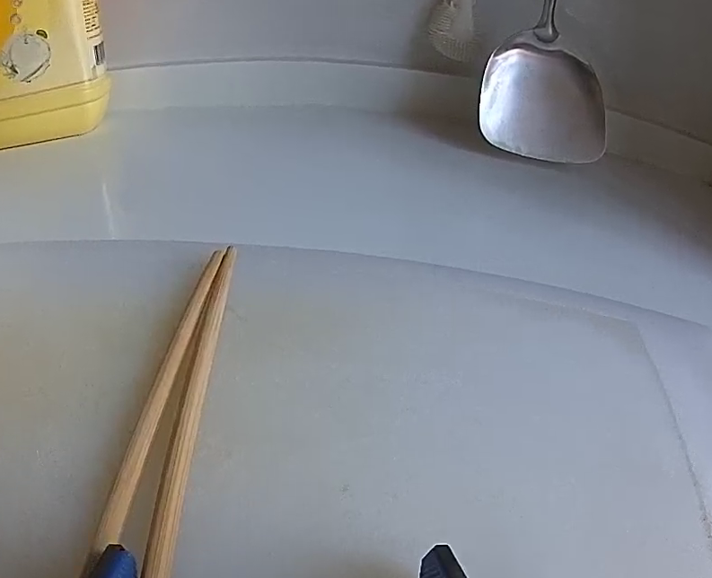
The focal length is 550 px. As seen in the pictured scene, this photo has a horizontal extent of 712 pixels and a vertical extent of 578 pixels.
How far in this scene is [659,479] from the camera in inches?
5.95

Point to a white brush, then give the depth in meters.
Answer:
(455, 17), 0.395 meters

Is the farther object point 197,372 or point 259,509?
point 197,372

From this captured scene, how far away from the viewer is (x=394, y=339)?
0.19 m

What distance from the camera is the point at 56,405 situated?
0.495 ft

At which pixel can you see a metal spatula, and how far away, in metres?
[544,88], 0.357 metres

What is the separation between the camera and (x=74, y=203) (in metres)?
0.28

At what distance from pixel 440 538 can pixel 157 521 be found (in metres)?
0.07

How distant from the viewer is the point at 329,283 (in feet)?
0.70

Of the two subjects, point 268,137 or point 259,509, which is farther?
point 268,137

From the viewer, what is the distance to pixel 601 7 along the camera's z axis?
0.39 m

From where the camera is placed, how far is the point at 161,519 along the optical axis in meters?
0.12

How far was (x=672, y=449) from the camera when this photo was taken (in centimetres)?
16.2

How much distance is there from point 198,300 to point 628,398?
158mm

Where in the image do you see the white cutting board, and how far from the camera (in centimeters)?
(364,402), 16.3 centimeters

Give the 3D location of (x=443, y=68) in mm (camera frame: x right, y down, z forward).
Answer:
(76, -186, 432)

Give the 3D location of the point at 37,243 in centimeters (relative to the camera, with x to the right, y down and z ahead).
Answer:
(-14.8, -2.9, 23.2)

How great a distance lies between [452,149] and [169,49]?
24.5 cm

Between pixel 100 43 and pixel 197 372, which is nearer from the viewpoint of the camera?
pixel 197 372

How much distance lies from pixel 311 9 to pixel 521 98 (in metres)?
0.18
